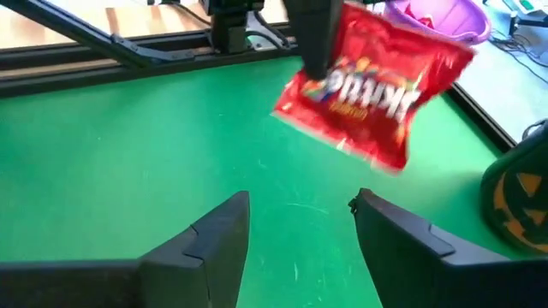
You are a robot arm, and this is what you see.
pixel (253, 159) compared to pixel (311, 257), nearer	pixel (311, 257)
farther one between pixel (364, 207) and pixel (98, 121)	pixel (98, 121)
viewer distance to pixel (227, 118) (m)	0.394
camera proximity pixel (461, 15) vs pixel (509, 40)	pixel (461, 15)
